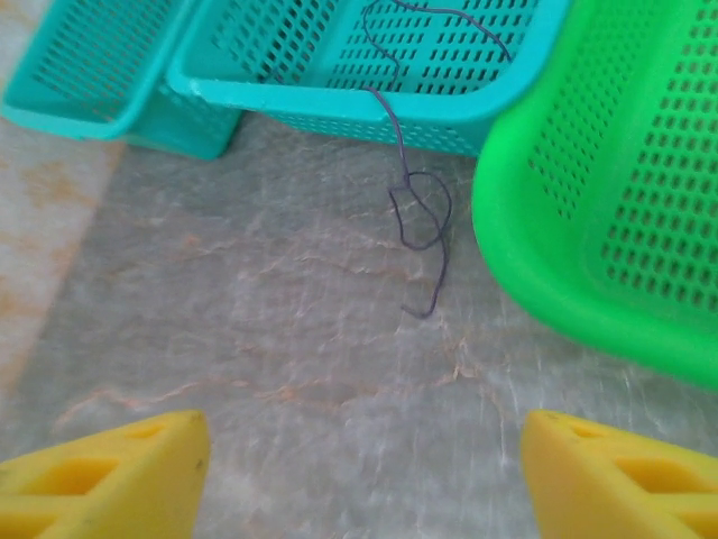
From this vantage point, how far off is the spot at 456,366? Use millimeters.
261 mm.
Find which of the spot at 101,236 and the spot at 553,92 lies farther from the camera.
The spot at 101,236.
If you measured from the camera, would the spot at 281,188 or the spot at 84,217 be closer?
The spot at 281,188.
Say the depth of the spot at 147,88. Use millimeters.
303 mm.
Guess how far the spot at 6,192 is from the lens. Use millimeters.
459 mm.
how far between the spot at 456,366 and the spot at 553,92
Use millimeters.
156 mm.
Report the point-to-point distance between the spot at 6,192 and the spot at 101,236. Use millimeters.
106 mm.
